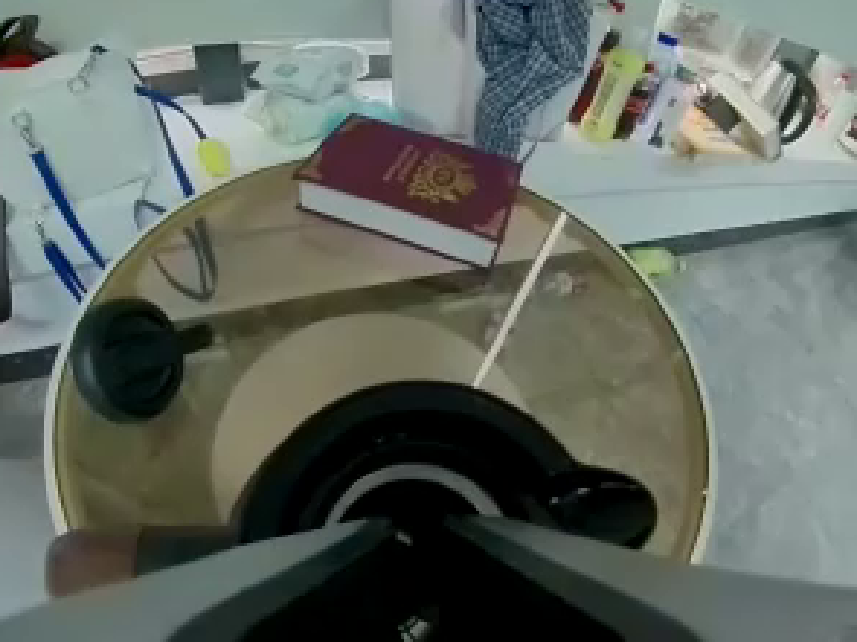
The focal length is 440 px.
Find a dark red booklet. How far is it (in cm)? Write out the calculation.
Pixel: (408, 187)
Opposite edges: (312, 156), (505, 218)
Size in pixels = sqrt((505 - 312)**2 + (218 - 156)**2) = 203 px
True size ~ 22.2 cm
Depth = focal length * true size / size in pixels = 440 * 22.2 / 203 = 48.1 cm
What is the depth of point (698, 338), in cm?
104.7
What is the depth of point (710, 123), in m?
0.863
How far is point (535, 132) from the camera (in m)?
0.717
